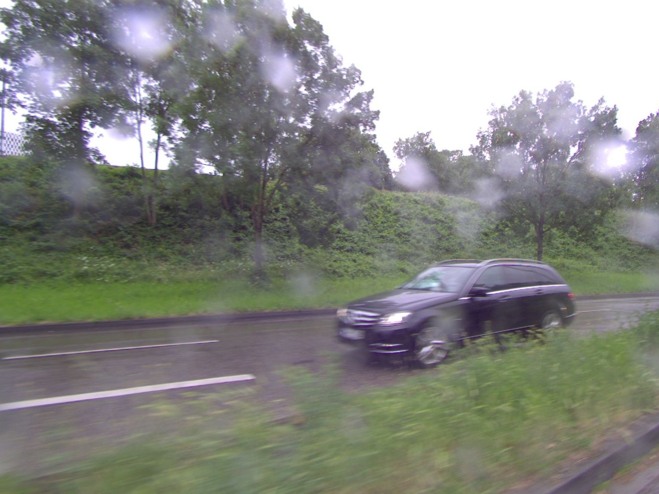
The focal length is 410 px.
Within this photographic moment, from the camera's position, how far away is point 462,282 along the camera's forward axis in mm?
7939

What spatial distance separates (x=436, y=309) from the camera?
19.0 ft

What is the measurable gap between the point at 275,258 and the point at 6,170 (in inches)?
537

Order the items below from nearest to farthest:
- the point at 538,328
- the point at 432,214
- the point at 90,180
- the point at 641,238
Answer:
the point at 538,328
the point at 90,180
the point at 432,214
the point at 641,238

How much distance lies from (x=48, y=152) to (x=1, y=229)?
4.13 metres

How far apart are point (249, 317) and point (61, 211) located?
14.0 meters

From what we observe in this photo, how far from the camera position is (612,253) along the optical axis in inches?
1233

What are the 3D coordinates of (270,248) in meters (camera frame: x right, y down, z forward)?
(-2.99, 0.10, 21.42)

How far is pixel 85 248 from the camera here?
18.3 metres

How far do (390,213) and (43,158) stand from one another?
19284 mm

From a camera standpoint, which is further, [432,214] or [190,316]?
[432,214]

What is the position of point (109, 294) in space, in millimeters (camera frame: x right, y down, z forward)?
(-6284, 1321, 12310)

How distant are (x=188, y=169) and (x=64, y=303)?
4623 mm

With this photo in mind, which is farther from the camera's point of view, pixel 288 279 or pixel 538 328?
pixel 288 279

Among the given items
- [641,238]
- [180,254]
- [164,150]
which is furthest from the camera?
[641,238]

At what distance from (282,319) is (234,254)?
9932 mm

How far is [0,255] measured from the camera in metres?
16.2

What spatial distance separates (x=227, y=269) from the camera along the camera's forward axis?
714 inches

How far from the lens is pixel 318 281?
16.9 meters

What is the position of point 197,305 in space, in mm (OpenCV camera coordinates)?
(-3537, 1527, 11422)

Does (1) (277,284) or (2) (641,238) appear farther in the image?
(2) (641,238)

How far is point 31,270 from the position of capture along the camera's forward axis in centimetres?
1518

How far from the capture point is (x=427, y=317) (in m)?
5.69
